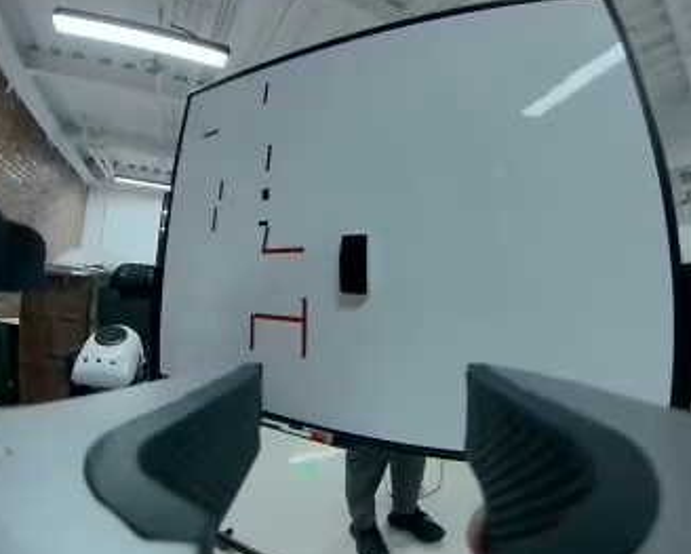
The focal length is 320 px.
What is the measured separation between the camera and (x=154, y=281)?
90.5 cm

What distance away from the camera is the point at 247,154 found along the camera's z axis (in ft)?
2.481

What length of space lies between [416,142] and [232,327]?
1.938 feet

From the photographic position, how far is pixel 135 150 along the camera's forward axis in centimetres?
351.4

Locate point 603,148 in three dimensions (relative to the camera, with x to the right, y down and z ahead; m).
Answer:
(0.444, -0.200, 0.417)

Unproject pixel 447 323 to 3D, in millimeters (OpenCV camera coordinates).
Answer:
(174, 83, 540)

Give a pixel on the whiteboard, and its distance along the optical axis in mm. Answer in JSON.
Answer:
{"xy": [420, 220], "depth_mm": 562}

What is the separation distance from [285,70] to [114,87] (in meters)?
2.834

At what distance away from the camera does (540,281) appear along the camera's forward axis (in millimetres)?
474

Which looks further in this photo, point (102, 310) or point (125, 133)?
point (125, 133)

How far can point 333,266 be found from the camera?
63.8 centimetres

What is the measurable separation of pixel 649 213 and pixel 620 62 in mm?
298

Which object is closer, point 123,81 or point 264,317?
point 264,317

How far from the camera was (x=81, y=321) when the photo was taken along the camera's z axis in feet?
5.771

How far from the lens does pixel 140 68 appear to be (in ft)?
7.470

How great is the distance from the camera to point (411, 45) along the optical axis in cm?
56.5

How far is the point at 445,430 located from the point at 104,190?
17.432 feet

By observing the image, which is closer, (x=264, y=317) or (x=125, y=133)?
(x=264, y=317)

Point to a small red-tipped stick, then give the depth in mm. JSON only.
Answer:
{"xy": [312, 434], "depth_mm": 638}
